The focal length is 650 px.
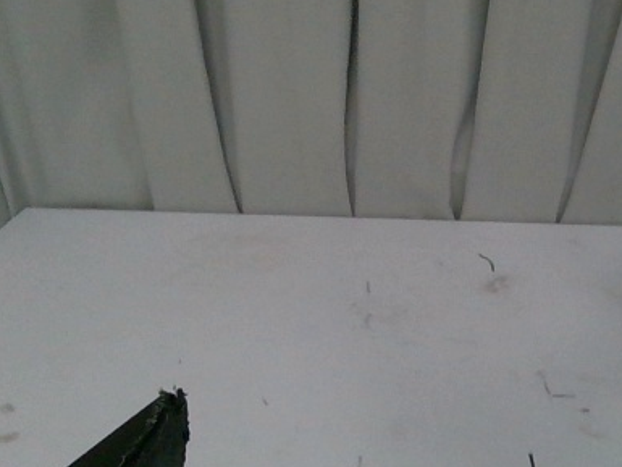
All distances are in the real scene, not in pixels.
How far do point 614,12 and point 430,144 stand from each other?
0.205 metres

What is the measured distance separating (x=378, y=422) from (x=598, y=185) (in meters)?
0.371

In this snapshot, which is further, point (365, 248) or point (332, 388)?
point (365, 248)

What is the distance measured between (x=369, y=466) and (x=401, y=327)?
152 mm

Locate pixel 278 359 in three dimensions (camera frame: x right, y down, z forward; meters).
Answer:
(-0.025, 0.100, 0.512)

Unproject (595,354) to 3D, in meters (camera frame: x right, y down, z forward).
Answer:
(0.229, 0.098, 0.494)

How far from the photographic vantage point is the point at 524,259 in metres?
0.626

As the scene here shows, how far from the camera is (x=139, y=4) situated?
59.1 centimetres

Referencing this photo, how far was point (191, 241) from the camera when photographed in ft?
2.227

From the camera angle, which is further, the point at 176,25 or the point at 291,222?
the point at 291,222

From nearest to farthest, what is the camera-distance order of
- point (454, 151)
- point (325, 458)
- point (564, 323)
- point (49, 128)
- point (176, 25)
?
point (325, 458) < point (564, 323) < point (176, 25) < point (454, 151) < point (49, 128)

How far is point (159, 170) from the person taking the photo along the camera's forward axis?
70.4 cm

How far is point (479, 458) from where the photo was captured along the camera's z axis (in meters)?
0.410

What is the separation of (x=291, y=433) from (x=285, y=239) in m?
0.270

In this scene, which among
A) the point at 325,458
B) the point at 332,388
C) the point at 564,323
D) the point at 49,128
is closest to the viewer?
the point at 325,458

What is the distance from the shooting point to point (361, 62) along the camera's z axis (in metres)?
0.598

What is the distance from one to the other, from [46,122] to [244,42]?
0.228 meters

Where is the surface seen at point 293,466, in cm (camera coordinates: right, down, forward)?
(-1.1, 15.1, 41.4)

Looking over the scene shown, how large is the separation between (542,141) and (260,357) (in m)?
0.344

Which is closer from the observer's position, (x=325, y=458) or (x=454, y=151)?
(x=325, y=458)

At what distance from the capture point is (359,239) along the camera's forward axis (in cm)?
67.0

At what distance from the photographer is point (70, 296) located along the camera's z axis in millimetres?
602

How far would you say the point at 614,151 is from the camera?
619mm
